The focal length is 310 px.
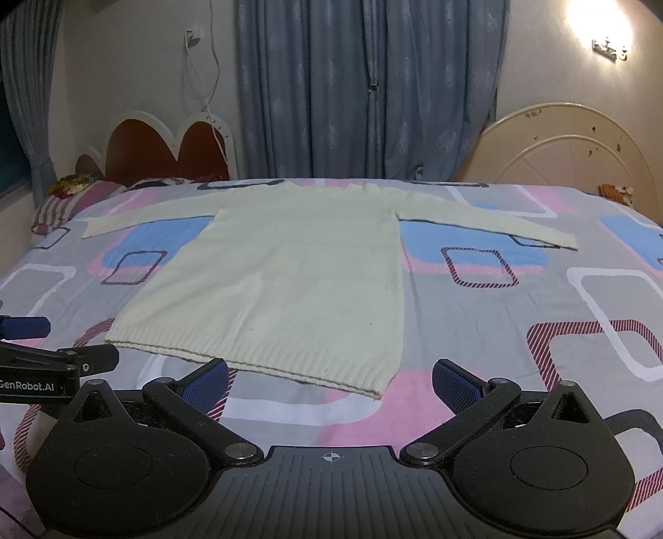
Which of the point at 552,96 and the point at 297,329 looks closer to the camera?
the point at 297,329

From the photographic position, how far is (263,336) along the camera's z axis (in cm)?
32.3

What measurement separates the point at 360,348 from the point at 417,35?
1519mm

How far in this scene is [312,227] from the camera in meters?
0.531

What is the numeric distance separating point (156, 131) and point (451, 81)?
1632mm

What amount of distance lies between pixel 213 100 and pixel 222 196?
113.0 centimetres

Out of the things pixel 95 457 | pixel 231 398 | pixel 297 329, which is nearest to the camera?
pixel 95 457

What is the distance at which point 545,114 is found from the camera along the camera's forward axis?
3.851ft

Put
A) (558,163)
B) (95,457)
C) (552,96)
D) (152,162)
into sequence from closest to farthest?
(95,457) → (552,96) → (558,163) → (152,162)

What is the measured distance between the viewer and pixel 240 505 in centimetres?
4.2

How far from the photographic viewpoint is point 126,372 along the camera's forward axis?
11.09 inches

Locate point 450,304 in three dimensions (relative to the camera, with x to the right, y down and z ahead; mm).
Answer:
(144, 18, 350)

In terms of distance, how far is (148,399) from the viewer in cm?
7.7

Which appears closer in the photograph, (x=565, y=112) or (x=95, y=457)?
(x=95, y=457)

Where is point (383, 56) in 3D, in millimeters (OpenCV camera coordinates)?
(260, -1119, 1173)

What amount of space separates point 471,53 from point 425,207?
3.773ft

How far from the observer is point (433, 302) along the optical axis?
1.159ft

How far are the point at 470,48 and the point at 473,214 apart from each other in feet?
3.789

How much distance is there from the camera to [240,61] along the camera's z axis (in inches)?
47.13

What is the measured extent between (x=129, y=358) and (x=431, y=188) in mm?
699

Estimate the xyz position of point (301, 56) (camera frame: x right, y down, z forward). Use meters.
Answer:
(-0.130, -1.108, 1.176)

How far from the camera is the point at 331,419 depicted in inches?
9.43

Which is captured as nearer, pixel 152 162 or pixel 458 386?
pixel 458 386
